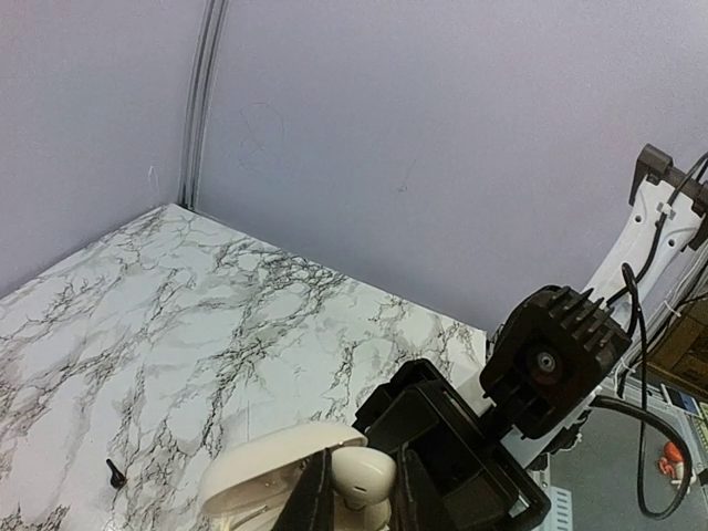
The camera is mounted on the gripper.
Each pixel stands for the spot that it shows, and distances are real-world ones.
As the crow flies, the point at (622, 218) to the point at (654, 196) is 375 mm.
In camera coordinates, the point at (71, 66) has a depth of 366 mm.
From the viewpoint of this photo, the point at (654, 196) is 230 mm away.
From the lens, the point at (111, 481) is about 269 mm away.
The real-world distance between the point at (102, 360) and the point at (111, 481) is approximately 166 mm.
